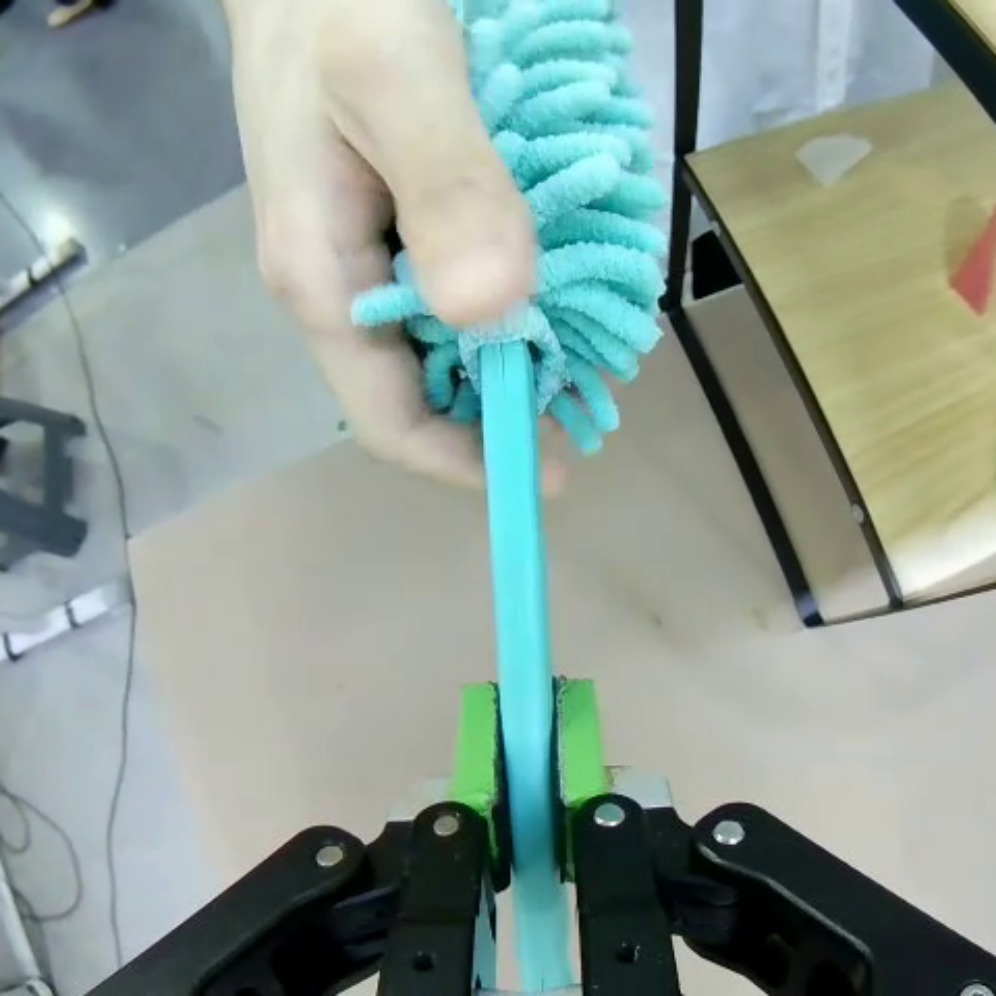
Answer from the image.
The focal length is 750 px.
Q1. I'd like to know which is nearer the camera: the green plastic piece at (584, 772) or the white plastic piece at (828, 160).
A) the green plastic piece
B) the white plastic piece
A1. A

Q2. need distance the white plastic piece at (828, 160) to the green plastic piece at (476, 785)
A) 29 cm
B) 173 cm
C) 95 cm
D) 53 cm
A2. A

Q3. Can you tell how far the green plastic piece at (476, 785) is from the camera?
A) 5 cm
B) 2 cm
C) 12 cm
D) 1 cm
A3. C

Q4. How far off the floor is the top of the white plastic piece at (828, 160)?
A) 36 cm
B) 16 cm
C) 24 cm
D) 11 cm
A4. B

